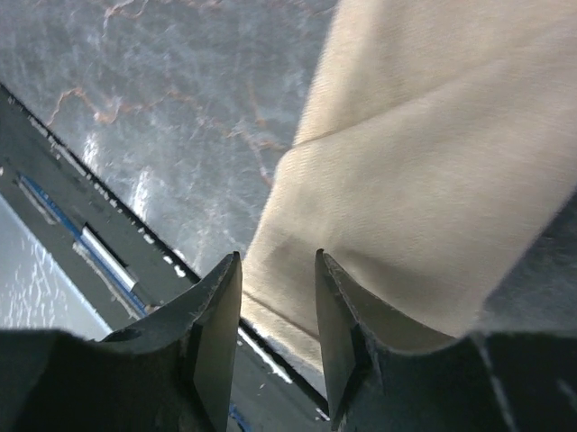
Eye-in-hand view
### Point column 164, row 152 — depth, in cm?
I'd say 22.3 cm.

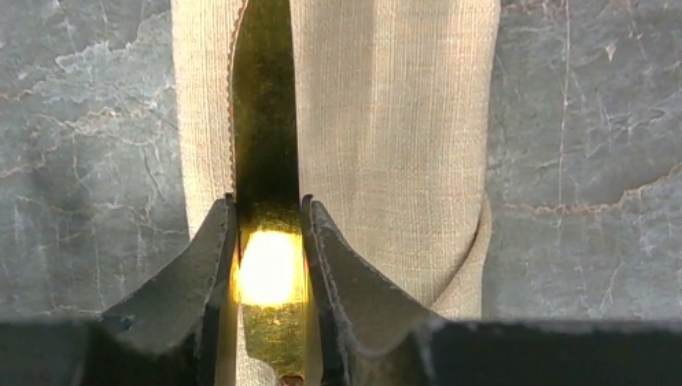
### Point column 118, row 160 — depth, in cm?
I'd say 19.3 cm.

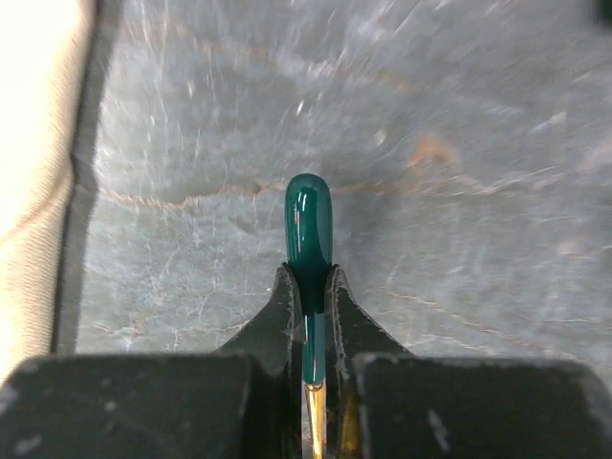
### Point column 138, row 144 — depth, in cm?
I'd say 15.5 cm.

